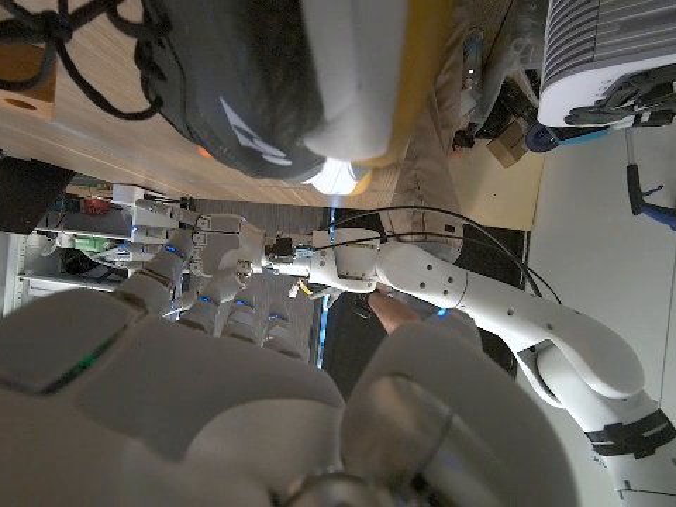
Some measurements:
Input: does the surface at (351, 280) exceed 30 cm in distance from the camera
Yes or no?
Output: Yes.
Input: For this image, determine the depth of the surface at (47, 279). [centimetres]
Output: 168 cm.
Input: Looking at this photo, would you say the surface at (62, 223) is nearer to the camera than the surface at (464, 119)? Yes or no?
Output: No.
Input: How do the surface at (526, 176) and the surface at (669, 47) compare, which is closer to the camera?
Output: The surface at (669, 47).
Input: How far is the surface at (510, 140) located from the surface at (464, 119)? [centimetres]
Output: 24 cm.
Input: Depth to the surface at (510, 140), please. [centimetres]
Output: 151 cm.
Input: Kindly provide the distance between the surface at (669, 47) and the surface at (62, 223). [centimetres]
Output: 244 cm.
